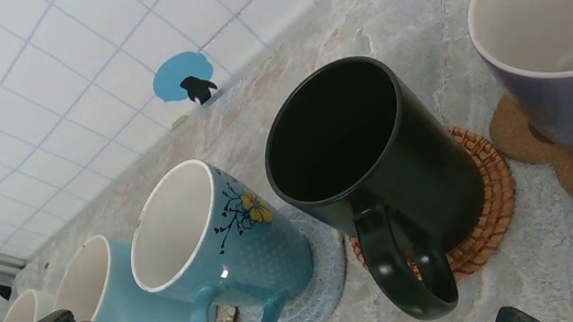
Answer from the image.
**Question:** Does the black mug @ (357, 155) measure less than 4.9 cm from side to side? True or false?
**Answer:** false

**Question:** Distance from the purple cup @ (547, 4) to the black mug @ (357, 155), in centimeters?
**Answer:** 12.1 cm

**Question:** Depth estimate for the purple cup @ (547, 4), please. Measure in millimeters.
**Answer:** 200 mm

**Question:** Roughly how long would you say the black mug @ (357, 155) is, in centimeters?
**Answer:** 12.1 cm

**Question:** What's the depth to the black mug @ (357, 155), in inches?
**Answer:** 10.4 in

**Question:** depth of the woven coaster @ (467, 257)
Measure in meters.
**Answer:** 0.232 m

